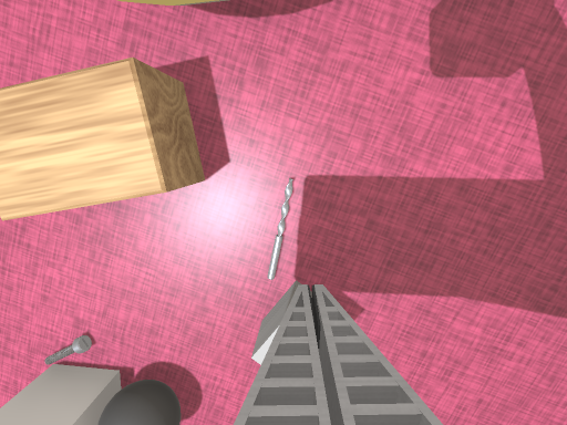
> What depth would a depth sensor at the camera report for the spot at pixel (x=178, y=207)?
A) 327 millimeters
B) 167 millimeters
B) 167 millimeters
> Could you estimate how far the ball at (x=143, y=405) is from the camera?
A) 263 millimeters
B) 161 millimeters
C) 98 millimeters
D) 60 millimeters
B) 161 millimeters
> Can you tell how much farther the camera is from the spot at pixel (x=474, y=420) than from the spot at pixel (x=419, y=113)?
A) 10 millimeters
B) 31 millimeters
C) 18 millimeters
B) 31 millimeters
